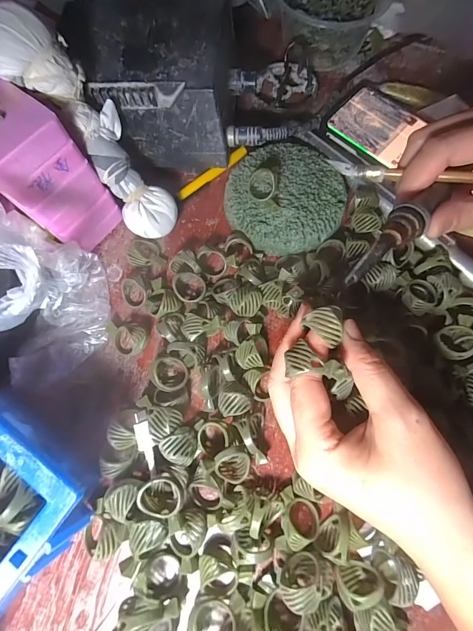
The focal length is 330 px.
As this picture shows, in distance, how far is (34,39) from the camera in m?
0.189

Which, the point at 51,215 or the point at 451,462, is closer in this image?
the point at 451,462

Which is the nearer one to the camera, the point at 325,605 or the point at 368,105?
the point at 325,605

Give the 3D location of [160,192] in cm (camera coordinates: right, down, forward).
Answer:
(-6.2, -10.2, 26.7)

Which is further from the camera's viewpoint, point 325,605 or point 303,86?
point 303,86

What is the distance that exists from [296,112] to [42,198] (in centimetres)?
25.2

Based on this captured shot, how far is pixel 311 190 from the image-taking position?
10.81 inches

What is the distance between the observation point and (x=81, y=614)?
0.227m

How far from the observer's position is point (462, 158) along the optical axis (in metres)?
0.187

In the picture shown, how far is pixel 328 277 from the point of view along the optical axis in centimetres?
25.5

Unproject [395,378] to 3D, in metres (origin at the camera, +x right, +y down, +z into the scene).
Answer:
(0.084, 0.032, 0.175)

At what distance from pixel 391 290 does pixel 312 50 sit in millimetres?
257

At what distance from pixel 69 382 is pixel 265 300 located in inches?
6.40

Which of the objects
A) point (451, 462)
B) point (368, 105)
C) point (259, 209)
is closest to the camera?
point (451, 462)

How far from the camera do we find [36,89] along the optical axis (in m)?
0.207

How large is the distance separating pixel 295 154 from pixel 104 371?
0.807 ft

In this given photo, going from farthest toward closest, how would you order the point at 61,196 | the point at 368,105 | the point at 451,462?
1. the point at 368,105
2. the point at 61,196
3. the point at 451,462

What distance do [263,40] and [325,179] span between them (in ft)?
0.721

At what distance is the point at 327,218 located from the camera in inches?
10.71

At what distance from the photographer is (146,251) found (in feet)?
0.957

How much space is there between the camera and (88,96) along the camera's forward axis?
239 mm

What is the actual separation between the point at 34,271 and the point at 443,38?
47.8 centimetres

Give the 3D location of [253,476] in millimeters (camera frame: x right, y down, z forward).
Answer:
(12, 113, 243)
